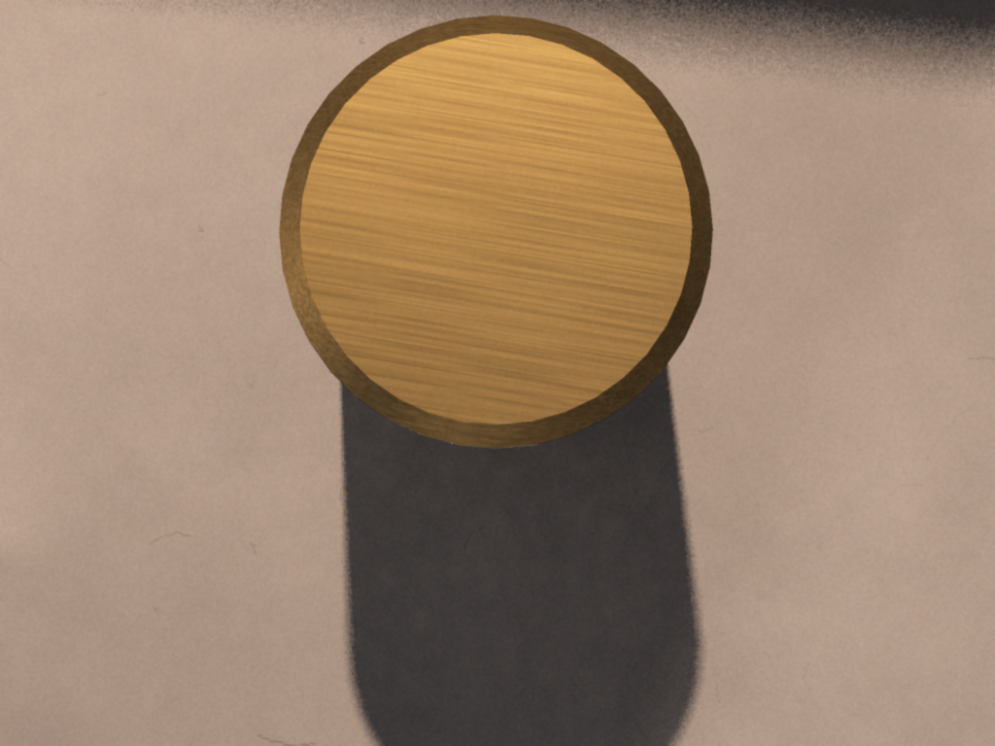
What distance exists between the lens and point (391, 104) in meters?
0.288

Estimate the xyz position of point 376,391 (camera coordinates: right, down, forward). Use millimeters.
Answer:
(-20, 3, 288)

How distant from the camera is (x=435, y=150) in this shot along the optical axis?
28.7 cm

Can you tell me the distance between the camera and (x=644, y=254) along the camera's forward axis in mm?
287

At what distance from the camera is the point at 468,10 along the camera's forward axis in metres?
0.399

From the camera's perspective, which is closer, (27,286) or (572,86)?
(572,86)

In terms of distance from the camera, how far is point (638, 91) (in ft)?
0.946

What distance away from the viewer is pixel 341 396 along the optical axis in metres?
0.397

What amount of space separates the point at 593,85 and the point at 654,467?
131mm

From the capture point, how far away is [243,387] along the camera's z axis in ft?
1.301

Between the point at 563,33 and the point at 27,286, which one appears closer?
the point at 563,33

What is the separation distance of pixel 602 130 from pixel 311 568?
151mm

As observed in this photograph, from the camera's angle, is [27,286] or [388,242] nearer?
[388,242]

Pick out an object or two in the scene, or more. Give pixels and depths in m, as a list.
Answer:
- can [496, 231]: 0.287 m

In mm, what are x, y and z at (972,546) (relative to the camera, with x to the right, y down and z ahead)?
(110, 40, 396)

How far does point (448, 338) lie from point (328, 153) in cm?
3.7

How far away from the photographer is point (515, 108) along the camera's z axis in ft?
0.944

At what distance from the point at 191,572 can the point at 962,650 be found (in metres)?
0.179
